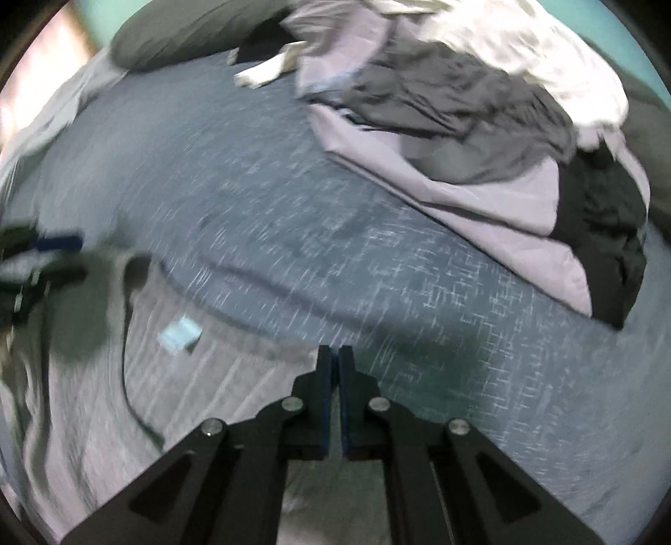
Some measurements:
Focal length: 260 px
Is point 366,224 or point 297,141 the nearer one? Tell me briefly.
Point 366,224 is nearer the lens.
How far does the camera sit from point 386,337? Tell me briefly.
14.8 cm, roughly.
What is the depth value of point 202,201? Tell me briefly.
Looks like 18.9 cm.
Where along the depth axis is point 272,180, counting from the camera? Tell me briefly.
19.5 cm or so.
what is distance of point 540,283 to the camera
Tell me briefly.
Estimated at 14.7 cm.
Could you estimate how far point 452,462 is from the camera? Tell me briefly.
The camera is 5.4 cm from point 452,462.
